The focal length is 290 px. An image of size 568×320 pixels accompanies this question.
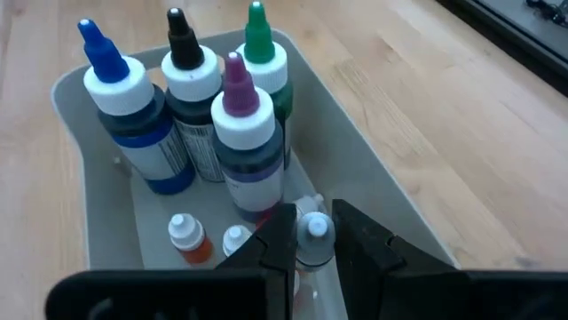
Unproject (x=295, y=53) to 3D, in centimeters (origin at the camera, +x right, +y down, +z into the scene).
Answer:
(0.6, -6.5, 17.2)

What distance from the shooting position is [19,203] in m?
0.203

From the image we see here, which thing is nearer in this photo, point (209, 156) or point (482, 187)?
point (209, 156)

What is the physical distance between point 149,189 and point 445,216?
0.213 meters

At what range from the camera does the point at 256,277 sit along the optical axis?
3.5 cm

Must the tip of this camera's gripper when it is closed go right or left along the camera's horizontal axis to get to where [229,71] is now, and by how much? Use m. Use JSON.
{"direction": "left", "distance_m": 0.031}

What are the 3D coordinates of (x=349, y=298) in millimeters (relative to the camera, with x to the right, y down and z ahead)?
(19, 39, 83)

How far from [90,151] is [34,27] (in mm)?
269

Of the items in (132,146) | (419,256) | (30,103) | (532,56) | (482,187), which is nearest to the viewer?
(419,256)

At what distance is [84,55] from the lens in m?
0.297

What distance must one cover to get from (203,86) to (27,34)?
1.045 ft

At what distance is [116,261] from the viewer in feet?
0.480

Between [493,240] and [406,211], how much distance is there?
11.6 centimetres

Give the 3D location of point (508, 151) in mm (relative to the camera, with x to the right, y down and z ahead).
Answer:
(183, -8, 234)

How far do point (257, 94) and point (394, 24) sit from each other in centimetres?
28.8

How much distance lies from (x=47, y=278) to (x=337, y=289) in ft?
0.583

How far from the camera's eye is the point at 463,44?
0.316m

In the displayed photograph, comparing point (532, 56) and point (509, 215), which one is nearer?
point (509, 215)

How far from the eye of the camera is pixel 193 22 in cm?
33.3

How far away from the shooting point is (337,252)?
0.303ft

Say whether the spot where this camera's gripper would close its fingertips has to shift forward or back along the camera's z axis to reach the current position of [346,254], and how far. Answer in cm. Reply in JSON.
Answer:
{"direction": "back", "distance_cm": 2.6}

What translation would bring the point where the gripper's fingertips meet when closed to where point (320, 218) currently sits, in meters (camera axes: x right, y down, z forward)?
(0.001, 0.000, -0.016)

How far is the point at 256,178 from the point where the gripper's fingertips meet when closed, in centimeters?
4.6

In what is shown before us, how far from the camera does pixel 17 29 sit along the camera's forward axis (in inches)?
12.53

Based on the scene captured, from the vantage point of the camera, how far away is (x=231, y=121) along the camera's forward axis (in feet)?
0.387

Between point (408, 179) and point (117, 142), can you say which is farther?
point (408, 179)

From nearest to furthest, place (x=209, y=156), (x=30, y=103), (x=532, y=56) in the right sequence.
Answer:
(x=209, y=156) → (x=30, y=103) → (x=532, y=56)
